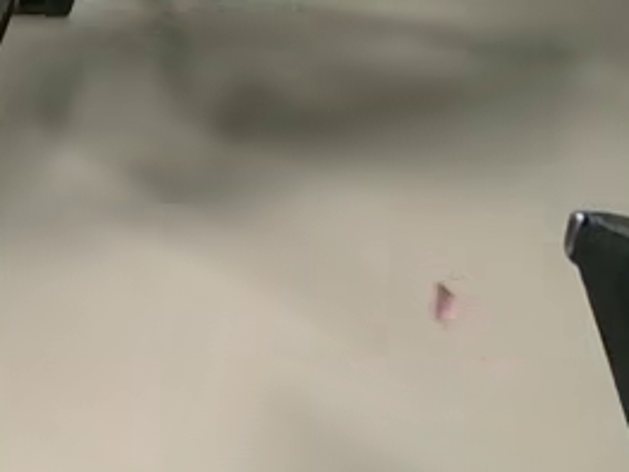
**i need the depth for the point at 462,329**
17.5 cm or so.

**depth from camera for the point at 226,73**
22.7 cm.

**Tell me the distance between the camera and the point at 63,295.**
About 20.9 cm from the camera.

